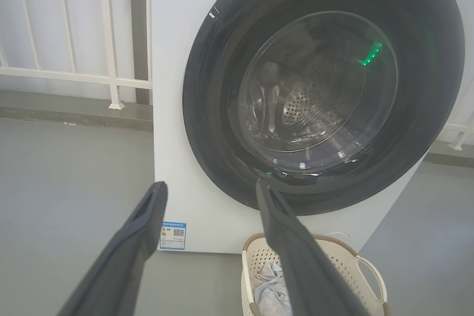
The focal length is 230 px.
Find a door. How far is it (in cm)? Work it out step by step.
Pixel: (209, 101)
Endpoints: (183, 100), (454, 100)
Span in pixels = 454 - 183 = 271 px
Actual span ≈ 45.7 cm
Depth = focal length · actual span / span in pixels = 230 · 45.7 / 271 = 38.8 cm
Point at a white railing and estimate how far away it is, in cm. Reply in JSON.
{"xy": [39, 73], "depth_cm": 106.5}
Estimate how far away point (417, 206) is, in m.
0.936
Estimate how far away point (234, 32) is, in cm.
32.2
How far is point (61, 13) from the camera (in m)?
0.958
